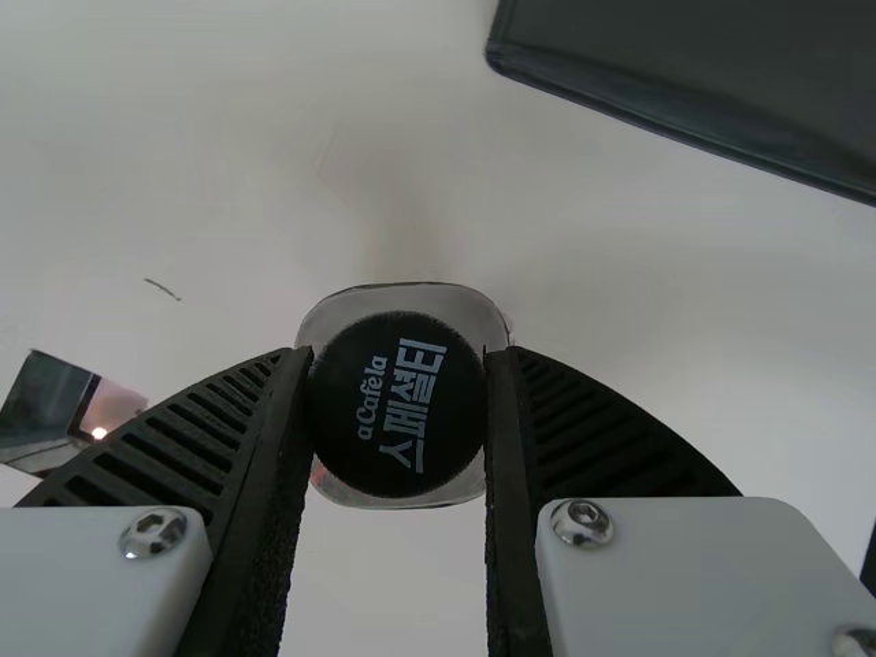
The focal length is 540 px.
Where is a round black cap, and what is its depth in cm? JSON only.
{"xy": [397, 409], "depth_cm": 10.6}
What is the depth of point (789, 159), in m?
0.287
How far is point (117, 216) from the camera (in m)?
0.290
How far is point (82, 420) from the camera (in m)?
0.280
